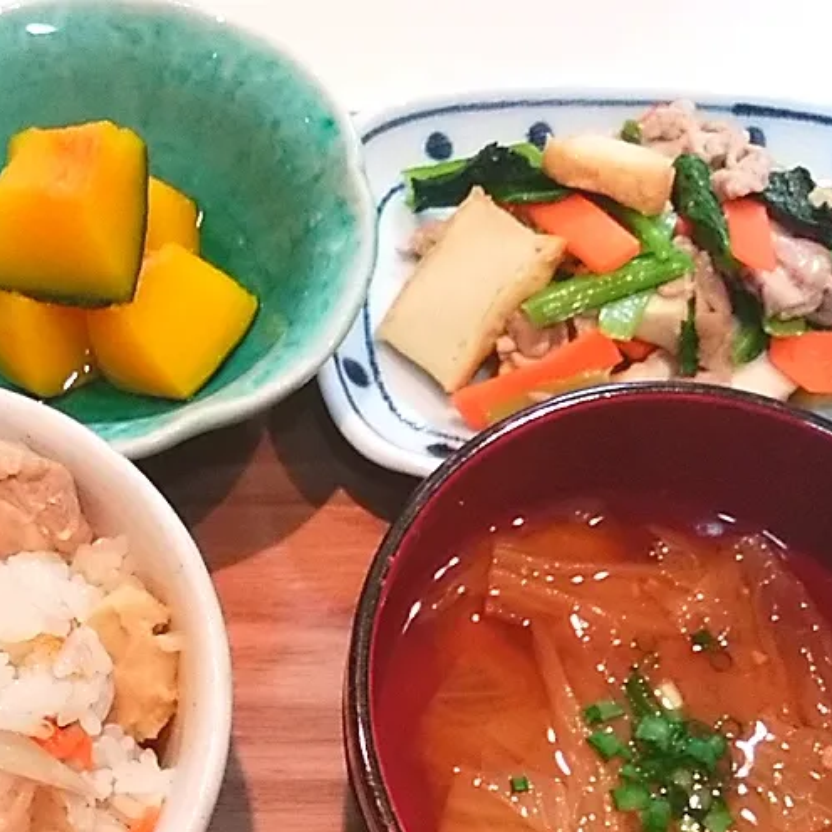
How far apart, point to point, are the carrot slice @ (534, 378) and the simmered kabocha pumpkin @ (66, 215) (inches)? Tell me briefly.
approx 4.4 inches
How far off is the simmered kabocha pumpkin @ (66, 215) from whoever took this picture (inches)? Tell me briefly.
Around 14.3 inches.
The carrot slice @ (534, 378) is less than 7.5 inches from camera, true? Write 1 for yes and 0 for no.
0
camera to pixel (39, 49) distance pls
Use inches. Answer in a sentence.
The camera is 16.0 inches from pixel (39, 49).
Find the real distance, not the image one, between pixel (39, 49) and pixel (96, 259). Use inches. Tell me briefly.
Around 2.7 inches, point to point.
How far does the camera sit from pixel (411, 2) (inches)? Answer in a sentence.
It's about 19.3 inches away.
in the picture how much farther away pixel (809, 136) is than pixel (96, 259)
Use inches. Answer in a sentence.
I'd say 3.2 inches.
